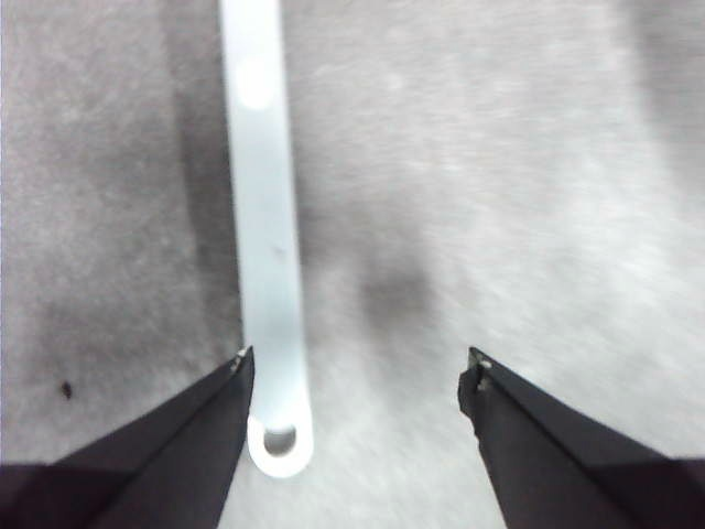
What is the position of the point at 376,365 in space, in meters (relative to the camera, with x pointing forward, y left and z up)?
(0.176, -0.005, -0.035)

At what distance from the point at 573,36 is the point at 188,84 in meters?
0.18

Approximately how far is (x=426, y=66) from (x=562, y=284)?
107 mm

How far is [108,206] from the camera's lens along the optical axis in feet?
0.52

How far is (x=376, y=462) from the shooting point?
6.70 inches

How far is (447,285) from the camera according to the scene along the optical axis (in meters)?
0.19

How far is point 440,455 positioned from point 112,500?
129 mm

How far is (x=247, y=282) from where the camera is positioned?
16.4cm

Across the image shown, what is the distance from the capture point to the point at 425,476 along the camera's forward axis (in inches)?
6.89

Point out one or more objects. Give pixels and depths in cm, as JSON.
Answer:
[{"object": "grey handle", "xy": [266, 219], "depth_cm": 16.8}]

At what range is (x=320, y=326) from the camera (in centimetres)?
17.2

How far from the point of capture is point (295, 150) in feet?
0.60

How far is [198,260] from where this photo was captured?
0.537ft

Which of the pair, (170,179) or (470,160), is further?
(470,160)

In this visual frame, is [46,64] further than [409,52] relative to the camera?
No

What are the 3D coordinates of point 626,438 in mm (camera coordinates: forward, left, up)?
(86, -45, -30)

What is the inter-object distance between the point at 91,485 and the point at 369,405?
0.12 meters

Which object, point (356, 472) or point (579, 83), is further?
point (579, 83)
